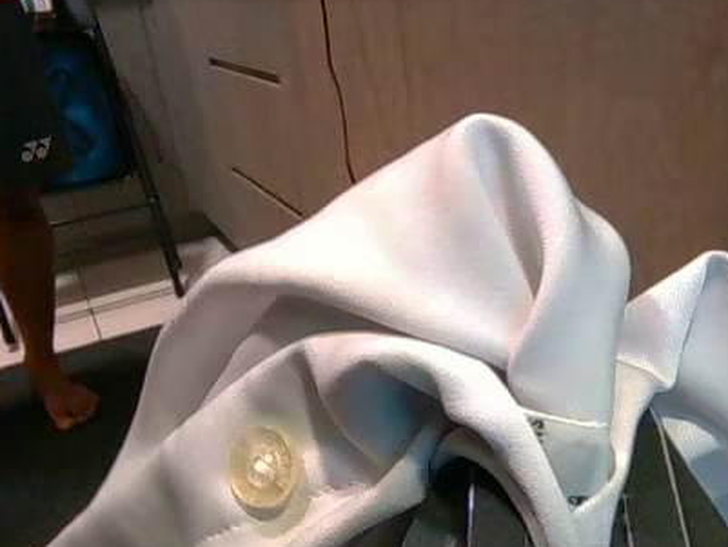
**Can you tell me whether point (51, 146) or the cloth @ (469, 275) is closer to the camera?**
cloth @ (469, 275)

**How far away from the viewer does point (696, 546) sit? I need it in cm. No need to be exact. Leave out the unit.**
7

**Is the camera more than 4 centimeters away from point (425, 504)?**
yes

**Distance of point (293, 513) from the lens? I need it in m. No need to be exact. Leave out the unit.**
0.09

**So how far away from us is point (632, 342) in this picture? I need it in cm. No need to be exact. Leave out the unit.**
9

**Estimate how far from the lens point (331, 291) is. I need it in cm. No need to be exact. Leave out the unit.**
9

